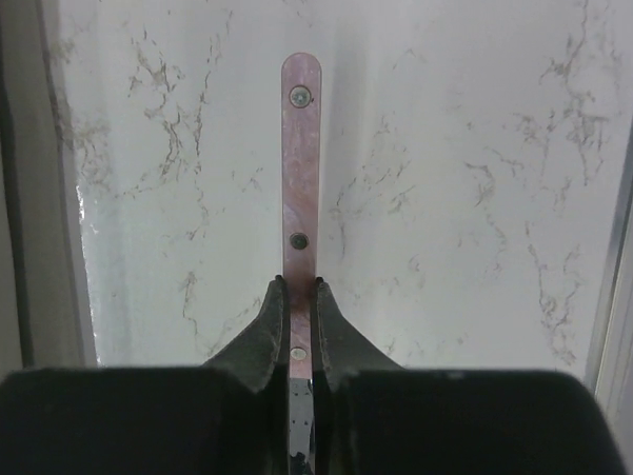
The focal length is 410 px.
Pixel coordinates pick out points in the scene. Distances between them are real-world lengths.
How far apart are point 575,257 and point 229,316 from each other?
6.64 inches

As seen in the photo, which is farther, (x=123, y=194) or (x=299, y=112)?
(x=123, y=194)

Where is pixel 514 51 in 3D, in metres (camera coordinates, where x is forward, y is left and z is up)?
(0.178, -0.086, 0.081)

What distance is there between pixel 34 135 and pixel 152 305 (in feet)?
0.27

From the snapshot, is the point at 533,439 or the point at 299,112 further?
the point at 299,112

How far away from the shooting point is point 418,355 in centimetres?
20.1

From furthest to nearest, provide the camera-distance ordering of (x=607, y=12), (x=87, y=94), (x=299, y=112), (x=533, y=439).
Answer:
(x=607, y=12)
(x=87, y=94)
(x=299, y=112)
(x=533, y=439)

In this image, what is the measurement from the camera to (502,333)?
0.20 metres

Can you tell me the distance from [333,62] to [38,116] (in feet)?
0.38

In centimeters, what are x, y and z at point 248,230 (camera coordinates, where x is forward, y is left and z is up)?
(17.8, 3.0, 0.3)

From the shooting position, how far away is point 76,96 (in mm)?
159

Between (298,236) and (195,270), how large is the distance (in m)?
0.07

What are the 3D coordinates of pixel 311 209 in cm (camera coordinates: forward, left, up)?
(12.5, 0.2, 0.9)

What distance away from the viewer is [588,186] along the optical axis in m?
0.20

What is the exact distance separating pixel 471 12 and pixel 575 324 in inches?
6.24

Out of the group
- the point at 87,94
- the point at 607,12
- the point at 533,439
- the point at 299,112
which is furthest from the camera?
the point at 607,12

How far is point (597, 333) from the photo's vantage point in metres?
0.21

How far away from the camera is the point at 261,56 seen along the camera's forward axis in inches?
6.51

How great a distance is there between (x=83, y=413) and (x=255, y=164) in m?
0.15

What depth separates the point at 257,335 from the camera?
9.5cm

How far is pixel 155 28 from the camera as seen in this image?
0.519 ft

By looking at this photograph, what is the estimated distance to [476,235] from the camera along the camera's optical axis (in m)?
0.19

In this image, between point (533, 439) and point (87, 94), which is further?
point (87, 94)
